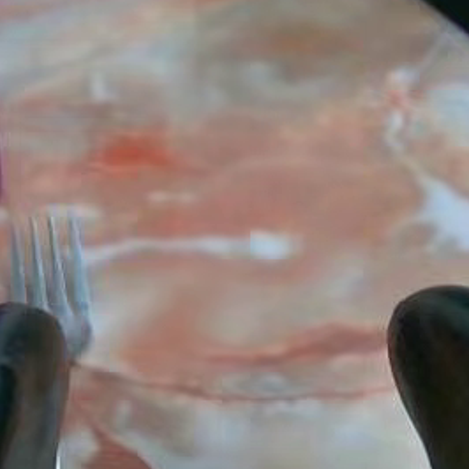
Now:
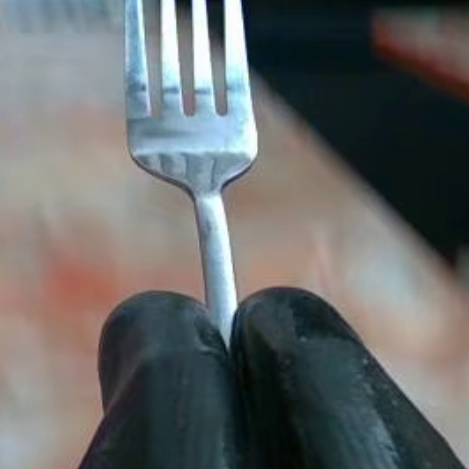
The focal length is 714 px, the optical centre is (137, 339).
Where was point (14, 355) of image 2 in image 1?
[78, 240]
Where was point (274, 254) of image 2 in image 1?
[348, 105]
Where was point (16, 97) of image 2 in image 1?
out of view
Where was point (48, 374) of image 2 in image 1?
[115, 256]
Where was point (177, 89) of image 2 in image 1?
out of view
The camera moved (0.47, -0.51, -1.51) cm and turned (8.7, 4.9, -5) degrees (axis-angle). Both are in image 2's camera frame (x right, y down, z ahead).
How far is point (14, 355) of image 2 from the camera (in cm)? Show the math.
Match in image 1: (78, 240)
Lens distortion: small
With the camera's turn undone = (78, 240) rotated by (-8.7, -4.9, 5) degrees = (21, 341)
Disparity in y = 341 - 355 = -14 px
Pixels from centre = 341 - 339 = 2 px
Depth = (focal length × move down - pixels from centre × move ahead) / disparity = (714 × (-0.51) - 2 × (-1.51)) / (-14) = (-364.14 - (-3.02)) / (-14) = -361.12 / (-14) = 25.8 cm
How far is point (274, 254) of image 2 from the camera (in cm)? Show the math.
Match in image 1: (348, 105)
Lens distortion: small
With the camera's turn undone = (348, 105) rotated by (-8.7, -4.9, 5) degrees = (291, 239)
Disparity in x = 291 - 274 = 17 px
Pixels from centre = 291 - 137 = 154 px
Depth = (focal length × move right - pixels from centre × move ahead) / disparity = (714 × 0.47 - 154 × (-1.51)) / 17 = (335.58 - (-232.54)) / 17 = 568.12 / 17 = 33.4 cm
